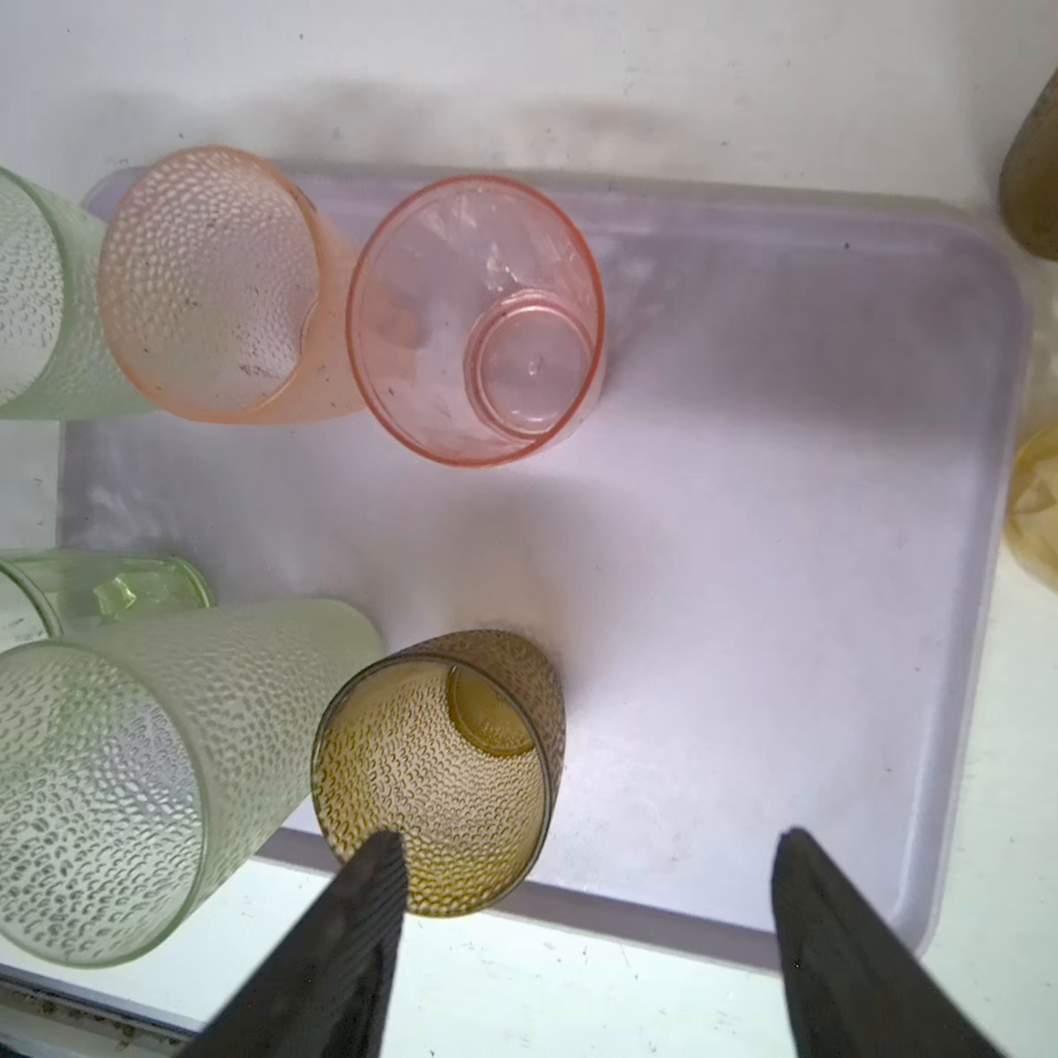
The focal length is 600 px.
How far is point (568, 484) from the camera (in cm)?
23.9
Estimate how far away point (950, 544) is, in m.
0.220
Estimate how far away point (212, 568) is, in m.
0.264
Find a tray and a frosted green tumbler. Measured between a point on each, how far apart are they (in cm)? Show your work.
Tray: pixel (737, 556), depth ≈ 23.1 cm
Frosted green tumbler: pixel (144, 835), depth ≈ 18.2 cm
Difference across the image ≈ 20.8 cm
Depth difference = 23.1 - 18.2 = 4.9 cm
Total distance = sqrt(difference across the image^2 + depth difference^2) = sqrt(20.8^2 + 4.9^2) = 21.4 cm
